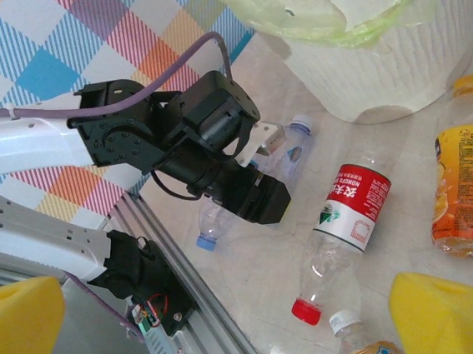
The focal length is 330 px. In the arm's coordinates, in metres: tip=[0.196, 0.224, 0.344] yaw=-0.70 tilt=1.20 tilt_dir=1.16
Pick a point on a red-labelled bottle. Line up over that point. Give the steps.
Red-labelled bottle: pixel (349, 217)
Spot straight below the gripper: below the picture
Offset right in the picture ≈ -0.025 m
Offset up in the picture ≈ 0.153 m
Picture right, in the arm's axes = (cos(yaw), sin(yaw)) = (cos(-0.70), sin(-0.70)) = (0.765, -0.644)
Picture up, in the arm's axes = (-sin(yaw), cos(yaw)) = (0.644, 0.765)
Move = offset right · picture right + offset up · picture up = -0.025 · (0.765, -0.644) + 0.153 · (0.644, 0.765) = (0.079, 0.133) m
New position = tip + move = (0.196, 0.224) + (0.079, 0.133) = (0.275, 0.357) m
Distance to move = √(0.079² + 0.133²) = 0.155 m
Lined up before the move (within 0.02 m)? 0.155 ≥ 0.02, so no
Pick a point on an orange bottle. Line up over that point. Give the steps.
Orange bottle: pixel (461, 192)
Spot straight below the gripper: below the picture
Offset right in the picture ≈ 0.084 m
Offset up in the picture ≈ 0.141 m
Picture right, in the arm's axes = (cos(yaw), sin(yaw)) = (cos(-0.70), sin(-0.70)) = (0.765, -0.644)
Picture up, in the arm's axes = (-sin(yaw), cos(yaw)) = (0.644, 0.765)
Move = offset right · picture right + offset up · picture up = 0.084 · (0.765, -0.644) + 0.141 · (0.644, 0.765) = (0.155, 0.054) m
New position = tip + move = (0.196, 0.224) + (0.155, 0.054) = (0.351, 0.278) m
Distance to move = √(0.155² + 0.054²) = 0.164 m
Lined up before the move (within 0.02 m)? 0.164 ≥ 0.02, so no
